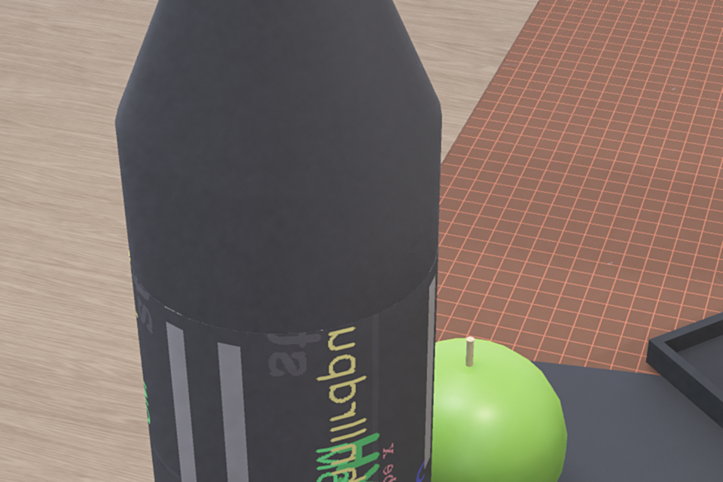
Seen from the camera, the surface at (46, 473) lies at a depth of 61 in.
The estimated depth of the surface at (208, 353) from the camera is 13 in.
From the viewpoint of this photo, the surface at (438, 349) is 18 in away.
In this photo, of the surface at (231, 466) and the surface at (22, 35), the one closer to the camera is the surface at (231, 466).
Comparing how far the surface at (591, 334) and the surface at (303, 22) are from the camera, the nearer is the surface at (303, 22).
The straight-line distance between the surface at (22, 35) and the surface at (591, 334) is 80 in.
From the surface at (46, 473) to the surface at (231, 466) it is 49 in.
